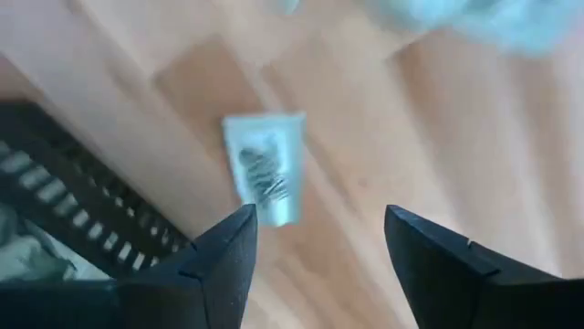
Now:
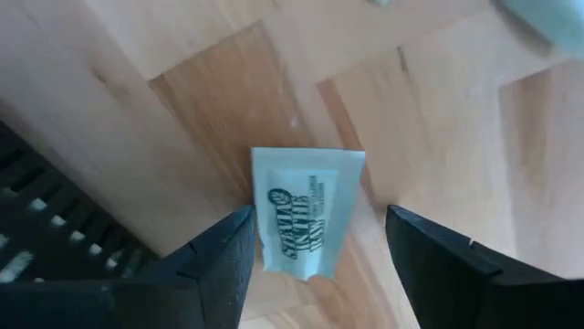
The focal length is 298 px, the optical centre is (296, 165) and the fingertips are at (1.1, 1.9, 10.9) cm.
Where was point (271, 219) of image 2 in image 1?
[245, 175]
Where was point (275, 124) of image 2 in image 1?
[235, 99]
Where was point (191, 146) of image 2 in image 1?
[179, 123]
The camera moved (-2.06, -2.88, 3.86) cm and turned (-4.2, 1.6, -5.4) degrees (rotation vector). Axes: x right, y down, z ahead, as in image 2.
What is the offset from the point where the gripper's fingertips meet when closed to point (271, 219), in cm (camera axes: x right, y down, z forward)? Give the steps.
Same point in image 1: (245, 175)
Lens distortion: small
With the camera's turn undone = (245, 175) rotated by (4.2, -1.6, 5.4) degrees = (237, 148)
Parallax in y = 148 - 219 = -71 px
Pixels from centre = 148 - 165 = -17 px
Depth = (focal length × move down - pixels from centre × move ahead) / parallax = (298 × (-2.88) - (-17) × 3.86) / (-71) = (-858.24 - (-65.62)) / (-71) = -792.62 / (-71) = 11.2 cm
Right of the camera = (x - centre x) × depth / focal length = (271 - 296) × 11.2 / 298 = -0.9 cm
Down from the camera = (y - centre y) × depth / focal length = (219 - 165) × 11.2 / 298 = 2.0 cm
From the fingertips = (right, down, depth) - fingertips = (-0.9, 2.0, 11.2) - (1.1, 1.9, 10.9) = (-2.0, 0.1, 0.3) cm
If I closed now, would that point be between the fingertips? yes
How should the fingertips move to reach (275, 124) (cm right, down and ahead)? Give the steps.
Same point in image 1: (235, 99)
Lens distortion: small
With the camera's turn undone = (235, 99) rotated by (4.2, -1.6, 5.4) degrees = (233, 69)
Parallax in y = 69 - 124 = -55 px
Pixels from centre = 69 - 165 = -96 px
Depth = (focal length × move down - pixels from centre × move ahead) / parallax = (298 × (-2.88) - (-96) × 3.86) / (-55) = (-858.24 - (-370.56)) / (-55) = -487.68 / (-55) = 8.9 cm
Right of the camera = (x - centre x) × depth / focal length = (275 - 296) × 8.9 / 298 = -0.6 cm
Down from the camera = (y - centre y) × depth / focal length = (124 - 165) × 8.9 / 298 = -1.2 cm
From the fingertips = (right, down, depth) - fingertips = (-0.6, -1.2, 8.9) - (1.1, 1.9, 10.9) = (-1.7, -3.1, -2.0) cm
If I closed now, would that point be between the fingertips? no
